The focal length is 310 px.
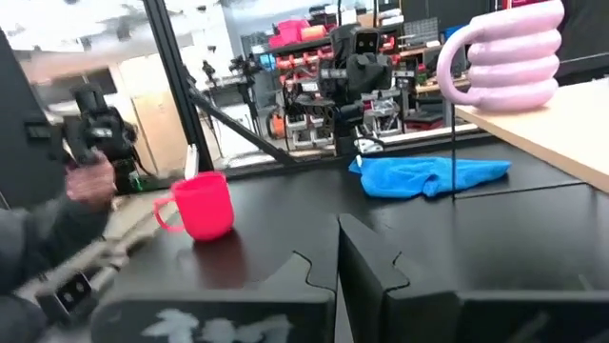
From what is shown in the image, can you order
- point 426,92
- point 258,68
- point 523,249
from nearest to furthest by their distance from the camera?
point 523,249
point 426,92
point 258,68

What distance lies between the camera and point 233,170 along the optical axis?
0.807 metres

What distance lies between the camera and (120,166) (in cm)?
80.9

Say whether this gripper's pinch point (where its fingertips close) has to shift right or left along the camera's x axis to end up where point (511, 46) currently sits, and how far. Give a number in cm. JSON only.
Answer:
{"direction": "right", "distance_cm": 20.0}

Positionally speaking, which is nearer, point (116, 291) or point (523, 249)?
point (523, 249)

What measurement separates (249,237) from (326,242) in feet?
1.405

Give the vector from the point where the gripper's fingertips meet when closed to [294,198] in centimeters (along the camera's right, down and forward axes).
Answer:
(-3.3, 3.4, 49.1)

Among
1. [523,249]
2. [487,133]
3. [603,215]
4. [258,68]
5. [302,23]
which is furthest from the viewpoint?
[258,68]

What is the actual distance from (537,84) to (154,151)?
403.3cm

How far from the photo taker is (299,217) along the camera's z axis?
0.519 m

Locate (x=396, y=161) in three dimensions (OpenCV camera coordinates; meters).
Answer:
(0.188, -0.022, 0.637)

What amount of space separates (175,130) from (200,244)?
3.789 meters

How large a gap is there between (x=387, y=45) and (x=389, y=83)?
187.5cm

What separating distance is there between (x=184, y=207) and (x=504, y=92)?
455mm

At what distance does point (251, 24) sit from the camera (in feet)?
12.233

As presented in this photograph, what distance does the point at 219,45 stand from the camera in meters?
3.706

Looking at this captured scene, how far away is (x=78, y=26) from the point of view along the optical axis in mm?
3579

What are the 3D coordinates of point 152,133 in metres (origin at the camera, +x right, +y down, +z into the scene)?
(-1.887, -0.467, 3.740)

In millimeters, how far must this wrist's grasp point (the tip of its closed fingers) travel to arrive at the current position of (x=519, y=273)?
303

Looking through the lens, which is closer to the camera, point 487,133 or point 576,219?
point 576,219

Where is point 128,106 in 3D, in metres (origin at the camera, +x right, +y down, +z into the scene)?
(-2.151, -0.796, 3.680)

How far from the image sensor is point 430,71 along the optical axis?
2.522m

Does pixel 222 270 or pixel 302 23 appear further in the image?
pixel 302 23

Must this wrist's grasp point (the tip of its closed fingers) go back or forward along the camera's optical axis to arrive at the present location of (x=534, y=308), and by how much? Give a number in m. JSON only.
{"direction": "back", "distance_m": 0.077}

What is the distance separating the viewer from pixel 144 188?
825mm

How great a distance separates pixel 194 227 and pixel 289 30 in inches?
92.23

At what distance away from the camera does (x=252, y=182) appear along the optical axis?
742mm
